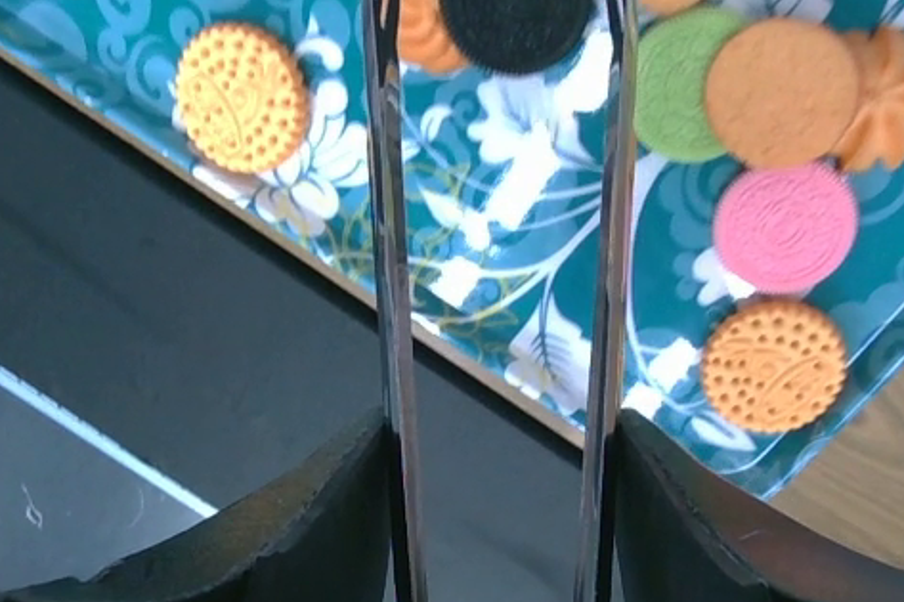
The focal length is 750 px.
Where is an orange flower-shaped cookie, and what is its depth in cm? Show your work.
Position in the image: (903, 107)
Edges: (889, 167), (903, 30)
Span in the image = sqrt((903 - 889)**2 + (167 - 30)**2) = 138 px
True span ~ 3.8 cm
Depth = focal length * true span / span in the image = 750 * 3.8 / 138 = 20.7 cm
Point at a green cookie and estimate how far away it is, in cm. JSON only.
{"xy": [677, 50], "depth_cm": 22.2}
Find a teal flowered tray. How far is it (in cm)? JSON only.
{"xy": [96, 8], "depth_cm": 26.0}
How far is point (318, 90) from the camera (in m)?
0.255
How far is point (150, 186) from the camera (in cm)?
28.4
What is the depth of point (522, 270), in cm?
26.5
